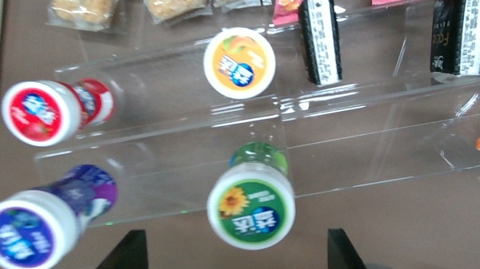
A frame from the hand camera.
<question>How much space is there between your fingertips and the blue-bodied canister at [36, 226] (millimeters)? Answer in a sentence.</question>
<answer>The distance separating the blue-bodied canister at [36, 226] from the fingertips is 145mm.</answer>
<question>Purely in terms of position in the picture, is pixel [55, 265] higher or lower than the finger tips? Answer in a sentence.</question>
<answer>Pixel [55, 265] is lower in the picture.</answer>
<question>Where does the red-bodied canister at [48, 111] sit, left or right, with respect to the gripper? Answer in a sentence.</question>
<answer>To line up with the red-bodied canister at [48, 111], the gripper must shift left.</answer>
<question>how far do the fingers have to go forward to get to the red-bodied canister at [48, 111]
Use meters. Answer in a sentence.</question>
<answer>Depth-wise, along the approach, the red-bodied canister at [48, 111] lies in front of the fingers by 0.102m.</answer>
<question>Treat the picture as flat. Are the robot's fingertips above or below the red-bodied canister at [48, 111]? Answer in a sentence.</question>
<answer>In the picture, the robot's fingertips are below the red-bodied canister at [48, 111].</answer>
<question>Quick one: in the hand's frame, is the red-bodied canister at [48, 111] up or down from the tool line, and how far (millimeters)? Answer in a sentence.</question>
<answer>The up/down offset of the red-bodied canister at [48, 111] from the tool axis, in the gripper's frame, is 53mm up.</answer>
